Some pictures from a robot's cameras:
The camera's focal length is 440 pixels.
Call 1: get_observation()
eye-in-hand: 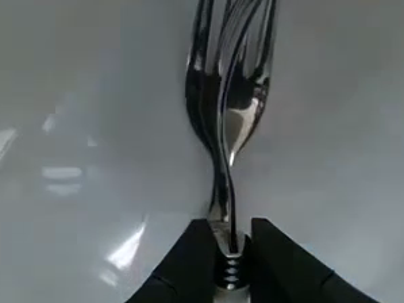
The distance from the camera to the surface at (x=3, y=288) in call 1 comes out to 131 millimetres.
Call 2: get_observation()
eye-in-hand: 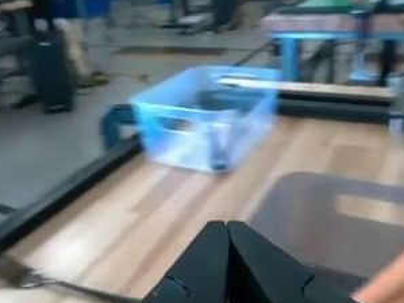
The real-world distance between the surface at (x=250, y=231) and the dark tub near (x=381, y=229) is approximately 272 millimetres.
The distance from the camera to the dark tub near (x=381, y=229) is 335 millimetres.
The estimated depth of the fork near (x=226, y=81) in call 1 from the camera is 123 millimetres.
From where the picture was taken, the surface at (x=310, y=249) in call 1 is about 141 millimetres away.
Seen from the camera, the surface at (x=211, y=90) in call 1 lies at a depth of 123 millimetres.
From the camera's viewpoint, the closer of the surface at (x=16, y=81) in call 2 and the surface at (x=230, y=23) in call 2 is the surface at (x=16, y=81) in call 2.
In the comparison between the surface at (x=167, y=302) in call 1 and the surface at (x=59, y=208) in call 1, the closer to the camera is the surface at (x=167, y=302) in call 1.
